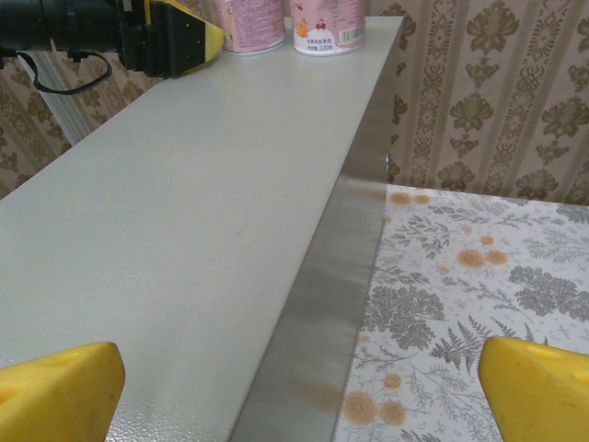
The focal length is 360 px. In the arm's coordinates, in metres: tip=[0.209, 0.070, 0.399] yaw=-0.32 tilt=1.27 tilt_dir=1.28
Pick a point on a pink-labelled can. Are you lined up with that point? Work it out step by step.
Pink-labelled can: pixel (328, 27)
Spot straight below the gripper: (314, 414)
Gap right in the image ≈ 0.031 m
Gap up in the image ≈ 0.323 m
Image right, in the arm's axes = (cos(yaw), sin(yaw)) = (cos(-0.32), sin(-0.32)) = (0.949, -0.315)
Image up, in the arm's axes = (-sin(yaw), cos(yaw)) = (0.315, 0.949)
Move = gap right × image right + gap up × image up = 0.031 × (0.949, -0.315) + 0.323 × (0.315, 0.949) = (0.131, 0.297) m
Target = tip + move = (0.209, 0.070) + (0.131, 0.297) = (0.340, 0.367) m
Length of the move = √(0.131² + 0.297²) = 0.325 m
Lined up (within 0.02 m)? 0.325 ≥ 0.02, so no
